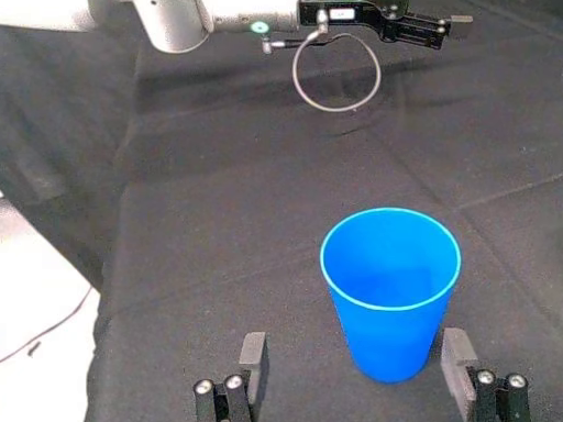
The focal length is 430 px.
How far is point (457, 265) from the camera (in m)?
0.190
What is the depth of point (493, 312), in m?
0.265
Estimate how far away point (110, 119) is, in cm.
90.3
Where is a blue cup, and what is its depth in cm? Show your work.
Position in the image: (390, 261)
Opposite edges: (373, 209), (426, 360)
Span in pixels = √((426 − 373)² + (360 − 209)²) = 160 px
Real span ≈ 8.6 cm
Depth = focal length × real span ÷ span in pixels = 430 × 8.6 ÷ 160 = 23.1 cm
